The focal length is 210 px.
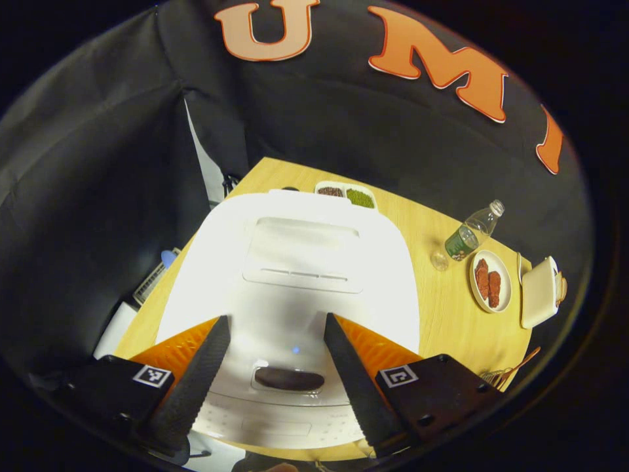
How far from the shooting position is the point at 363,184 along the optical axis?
2.000ft

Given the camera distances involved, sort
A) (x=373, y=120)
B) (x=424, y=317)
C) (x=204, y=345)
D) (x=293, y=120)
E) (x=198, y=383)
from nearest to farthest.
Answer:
(x=198, y=383), (x=204, y=345), (x=424, y=317), (x=373, y=120), (x=293, y=120)

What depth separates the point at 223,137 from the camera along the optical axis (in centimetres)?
74.6

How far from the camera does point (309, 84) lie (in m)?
0.429

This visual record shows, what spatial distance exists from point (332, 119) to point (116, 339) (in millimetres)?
1253

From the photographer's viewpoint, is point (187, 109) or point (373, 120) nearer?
point (373, 120)

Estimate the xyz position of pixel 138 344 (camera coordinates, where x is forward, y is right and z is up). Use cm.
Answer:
(24.1, -32.3, -24.2)

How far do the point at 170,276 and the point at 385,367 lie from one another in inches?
17.09

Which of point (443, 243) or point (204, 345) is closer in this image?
point (204, 345)

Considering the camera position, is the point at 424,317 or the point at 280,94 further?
the point at 280,94

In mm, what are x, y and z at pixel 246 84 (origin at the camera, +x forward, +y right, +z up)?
(487, -188, 567)

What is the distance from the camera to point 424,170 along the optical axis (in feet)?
1.697

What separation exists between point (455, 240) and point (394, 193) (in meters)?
0.311

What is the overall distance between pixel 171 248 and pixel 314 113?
95.5 cm

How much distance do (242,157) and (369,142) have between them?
0.593 m

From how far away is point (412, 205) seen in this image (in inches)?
22.60

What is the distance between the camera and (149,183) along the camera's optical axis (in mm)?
579

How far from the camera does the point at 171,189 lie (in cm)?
73.5

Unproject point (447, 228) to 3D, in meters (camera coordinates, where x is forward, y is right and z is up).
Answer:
(0.536, 0.400, 0.026)

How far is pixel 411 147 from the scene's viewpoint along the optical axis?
18.81 inches

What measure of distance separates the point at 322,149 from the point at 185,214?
0.763 meters

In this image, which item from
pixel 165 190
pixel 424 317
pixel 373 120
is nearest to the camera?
pixel 424 317

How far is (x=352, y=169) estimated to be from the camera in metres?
0.632
